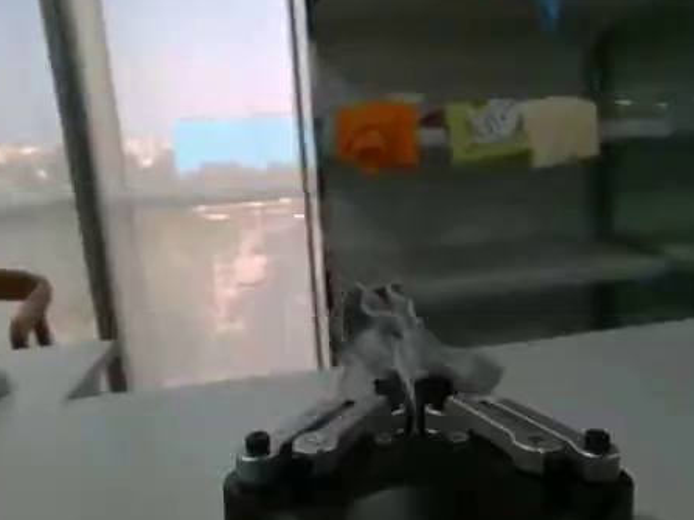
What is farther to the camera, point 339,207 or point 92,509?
point 339,207

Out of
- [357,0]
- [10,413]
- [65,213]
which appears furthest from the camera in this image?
[65,213]

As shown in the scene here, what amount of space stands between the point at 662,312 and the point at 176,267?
1.620 meters

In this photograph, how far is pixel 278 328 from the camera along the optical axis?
180.8 centimetres

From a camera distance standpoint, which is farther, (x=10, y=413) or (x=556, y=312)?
(x=556, y=312)

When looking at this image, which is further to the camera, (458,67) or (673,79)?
(458,67)

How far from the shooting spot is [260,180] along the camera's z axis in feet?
5.594

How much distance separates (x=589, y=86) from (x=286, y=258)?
112.9 cm

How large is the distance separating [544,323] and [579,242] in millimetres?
297

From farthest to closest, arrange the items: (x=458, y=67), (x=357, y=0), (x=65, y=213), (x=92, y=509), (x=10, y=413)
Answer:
(x=65, y=213)
(x=458, y=67)
(x=357, y=0)
(x=10, y=413)
(x=92, y=509)

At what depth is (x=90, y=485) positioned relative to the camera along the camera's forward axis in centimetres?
46.2

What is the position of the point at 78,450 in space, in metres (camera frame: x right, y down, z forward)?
(-0.262, 0.187, 0.517)

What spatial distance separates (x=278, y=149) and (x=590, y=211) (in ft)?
3.410

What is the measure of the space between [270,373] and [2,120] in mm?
1166

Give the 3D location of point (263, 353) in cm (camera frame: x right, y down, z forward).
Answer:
(-29.1, 32.8, 182.4)

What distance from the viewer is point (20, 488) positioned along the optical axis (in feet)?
1.529

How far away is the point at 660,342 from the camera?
661 mm

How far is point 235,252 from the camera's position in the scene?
1749 mm

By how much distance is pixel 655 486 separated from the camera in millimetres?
393

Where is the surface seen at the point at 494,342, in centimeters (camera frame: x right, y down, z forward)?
(48.6, 27.0, 165.3)

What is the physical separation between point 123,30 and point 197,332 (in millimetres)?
989

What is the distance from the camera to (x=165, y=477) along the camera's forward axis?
465 mm

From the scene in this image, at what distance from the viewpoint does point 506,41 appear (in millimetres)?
1531
